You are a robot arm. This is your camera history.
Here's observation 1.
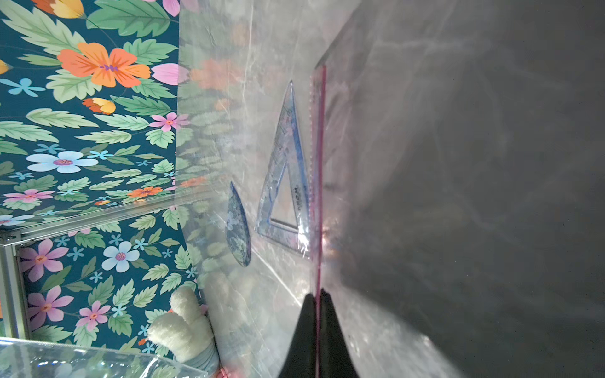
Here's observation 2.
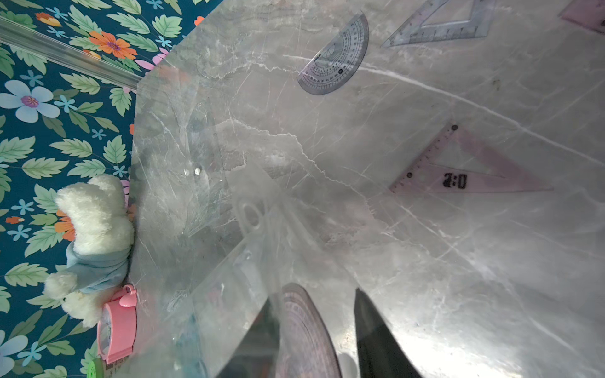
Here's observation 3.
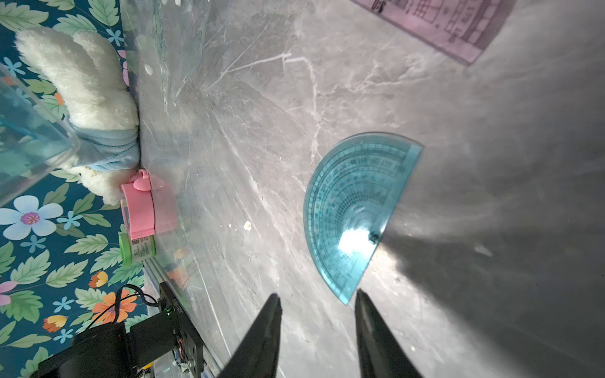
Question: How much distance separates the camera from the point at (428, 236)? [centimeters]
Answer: 9.6 centimeters

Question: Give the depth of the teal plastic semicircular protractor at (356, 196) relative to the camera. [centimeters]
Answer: 11.9 centimeters

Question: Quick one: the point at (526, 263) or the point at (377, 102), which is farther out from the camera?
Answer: The point at (377, 102)

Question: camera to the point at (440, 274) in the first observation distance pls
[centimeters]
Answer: 6.6 centimeters

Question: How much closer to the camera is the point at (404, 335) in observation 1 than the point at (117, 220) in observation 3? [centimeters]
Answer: 47.2 centimeters

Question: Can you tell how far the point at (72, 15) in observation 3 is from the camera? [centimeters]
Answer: 44.9 centimeters

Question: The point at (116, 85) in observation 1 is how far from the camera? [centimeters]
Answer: 29.5 centimeters

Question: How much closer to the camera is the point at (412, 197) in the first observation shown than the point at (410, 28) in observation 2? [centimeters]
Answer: 13.5 centimeters

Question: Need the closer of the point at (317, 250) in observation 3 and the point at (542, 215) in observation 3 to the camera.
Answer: The point at (542, 215) in observation 3

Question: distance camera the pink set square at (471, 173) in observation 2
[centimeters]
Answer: 16.6 centimeters

